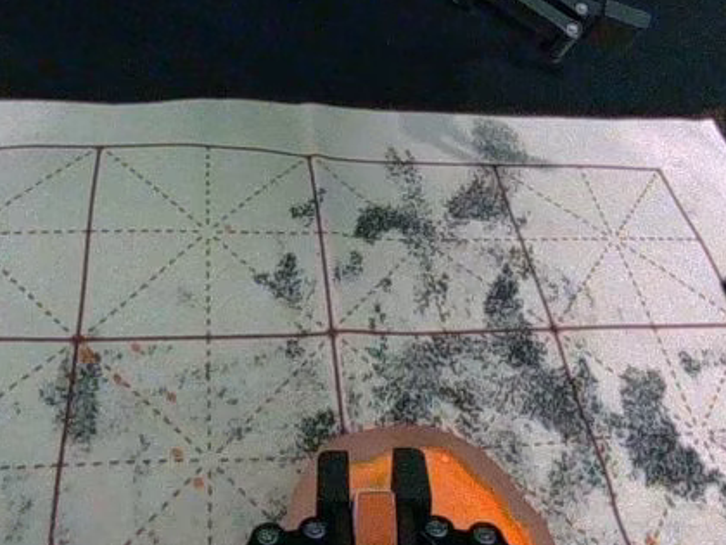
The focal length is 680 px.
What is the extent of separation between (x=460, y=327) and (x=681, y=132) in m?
0.210

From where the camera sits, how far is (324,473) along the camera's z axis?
15.8 centimetres

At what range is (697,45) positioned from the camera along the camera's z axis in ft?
1.524

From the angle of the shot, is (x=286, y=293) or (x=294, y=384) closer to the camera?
(x=294, y=384)

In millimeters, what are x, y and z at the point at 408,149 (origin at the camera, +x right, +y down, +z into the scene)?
(23, -63, 351)

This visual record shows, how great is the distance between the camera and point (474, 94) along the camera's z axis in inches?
15.27

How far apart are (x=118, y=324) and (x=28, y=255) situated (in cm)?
5.0

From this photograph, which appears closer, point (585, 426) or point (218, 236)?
point (585, 426)

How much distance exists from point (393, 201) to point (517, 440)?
12.5cm

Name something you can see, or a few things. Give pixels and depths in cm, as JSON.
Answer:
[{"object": "small orange-ended block", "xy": [375, 535], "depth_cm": 15.1}]

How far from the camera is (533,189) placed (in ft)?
1.149

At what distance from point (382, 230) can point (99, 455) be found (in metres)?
0.154

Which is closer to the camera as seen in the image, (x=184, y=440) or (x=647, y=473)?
(x=184, y=440)

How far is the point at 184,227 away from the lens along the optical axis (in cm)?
29.4

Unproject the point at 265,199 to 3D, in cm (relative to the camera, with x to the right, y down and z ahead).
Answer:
(-4.5, -3.3, 31.1)

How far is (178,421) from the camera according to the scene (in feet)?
0.801

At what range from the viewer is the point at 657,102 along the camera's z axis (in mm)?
415

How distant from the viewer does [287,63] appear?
0.372 m
